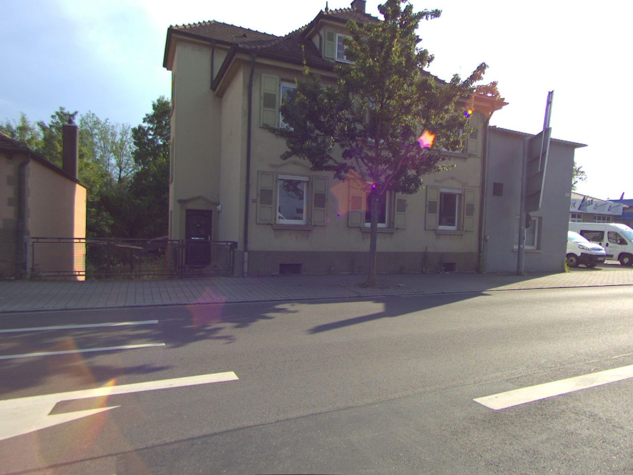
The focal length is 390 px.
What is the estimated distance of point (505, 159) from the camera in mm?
16395

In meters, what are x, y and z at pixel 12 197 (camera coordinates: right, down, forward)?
(-7.71, -0.97, 9.53)

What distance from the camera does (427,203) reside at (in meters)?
14.8

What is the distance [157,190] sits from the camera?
3966 cm

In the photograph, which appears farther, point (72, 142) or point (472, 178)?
point (72, 142)

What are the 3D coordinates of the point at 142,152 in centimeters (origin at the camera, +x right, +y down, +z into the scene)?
(-2232, -1037, 4903)

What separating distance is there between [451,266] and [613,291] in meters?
5.12

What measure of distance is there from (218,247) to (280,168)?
3888 mm

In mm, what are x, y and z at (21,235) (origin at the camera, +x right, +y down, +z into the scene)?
(-7521, -54, 9623)

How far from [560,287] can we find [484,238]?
4286 millimetres

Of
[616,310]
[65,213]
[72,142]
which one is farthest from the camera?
[72,142]

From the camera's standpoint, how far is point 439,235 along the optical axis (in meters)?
15.2

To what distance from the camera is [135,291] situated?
8.54m

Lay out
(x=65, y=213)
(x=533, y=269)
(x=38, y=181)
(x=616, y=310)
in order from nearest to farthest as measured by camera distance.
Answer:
(x=616, y=310) < (x=38, y=181) < (x=65, y=213) < (x=533, y=269)

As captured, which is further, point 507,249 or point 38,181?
point 507,249

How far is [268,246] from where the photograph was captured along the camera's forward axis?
12376mm

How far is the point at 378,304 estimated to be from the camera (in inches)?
330

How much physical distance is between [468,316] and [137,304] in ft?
21.0

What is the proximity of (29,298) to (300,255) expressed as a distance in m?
7.41

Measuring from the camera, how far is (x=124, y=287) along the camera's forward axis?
896 cm

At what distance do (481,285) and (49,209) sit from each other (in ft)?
45.5

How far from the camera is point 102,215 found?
101ft

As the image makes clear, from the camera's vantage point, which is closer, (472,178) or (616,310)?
(616,310)
